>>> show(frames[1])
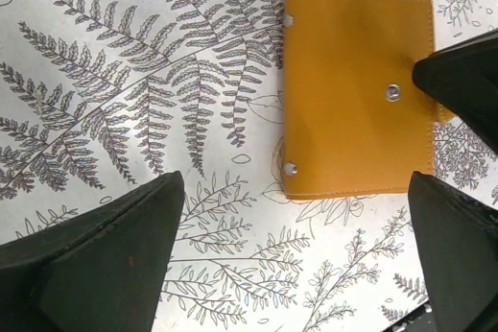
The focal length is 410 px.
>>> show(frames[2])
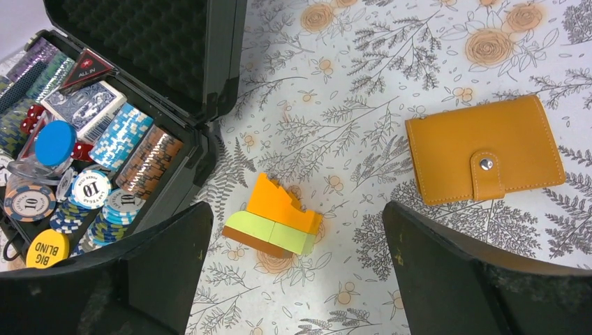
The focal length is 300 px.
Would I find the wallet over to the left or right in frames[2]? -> Right.
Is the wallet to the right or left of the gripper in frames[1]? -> Right.
